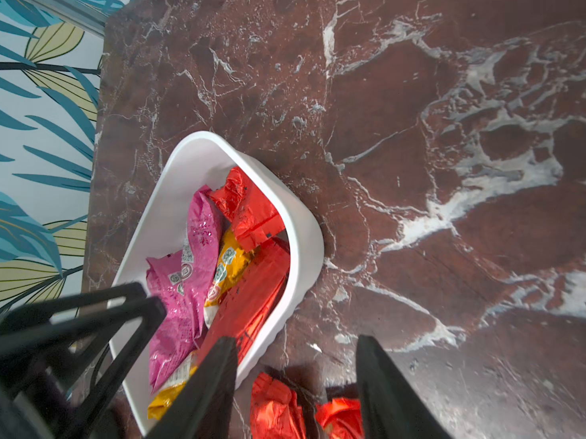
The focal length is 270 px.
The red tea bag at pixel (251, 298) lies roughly 0.099 m from the fingertips.
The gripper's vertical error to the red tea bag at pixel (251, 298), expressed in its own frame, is 0.056 m down.
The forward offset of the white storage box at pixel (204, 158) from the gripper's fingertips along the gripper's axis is 0.177 m.
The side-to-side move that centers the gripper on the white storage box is 0.086 m left.
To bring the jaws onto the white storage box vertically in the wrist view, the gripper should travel 0.006 m up.
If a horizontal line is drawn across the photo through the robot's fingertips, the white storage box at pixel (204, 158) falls above it.
